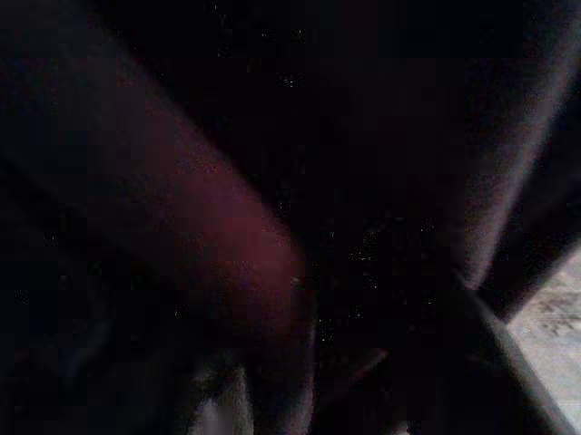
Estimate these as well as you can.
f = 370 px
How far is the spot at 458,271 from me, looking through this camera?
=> 7.0 centimeters
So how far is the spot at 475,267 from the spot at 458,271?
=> 0.3 centimeters
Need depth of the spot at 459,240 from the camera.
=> 6.8 centimeters
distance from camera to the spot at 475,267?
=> 7.0 centimeters
